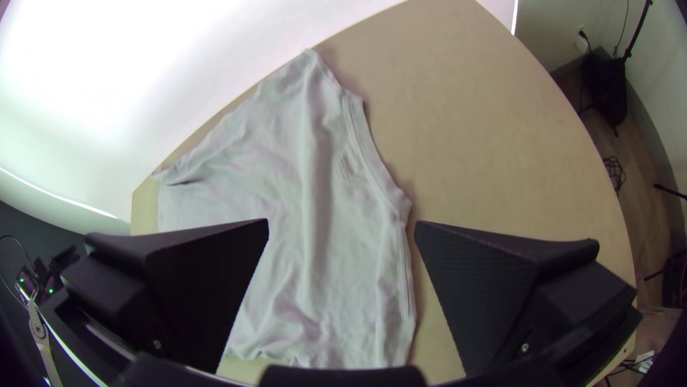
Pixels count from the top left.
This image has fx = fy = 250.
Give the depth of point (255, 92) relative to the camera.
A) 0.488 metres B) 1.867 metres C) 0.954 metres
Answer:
A
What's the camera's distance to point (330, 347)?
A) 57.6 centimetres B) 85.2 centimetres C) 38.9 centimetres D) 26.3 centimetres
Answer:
D
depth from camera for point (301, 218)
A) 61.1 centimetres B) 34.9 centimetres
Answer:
B
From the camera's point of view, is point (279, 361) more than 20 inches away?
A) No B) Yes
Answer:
A
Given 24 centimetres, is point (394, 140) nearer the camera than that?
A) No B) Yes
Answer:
A
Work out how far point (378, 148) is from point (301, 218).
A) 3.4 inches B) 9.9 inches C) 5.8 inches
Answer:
C
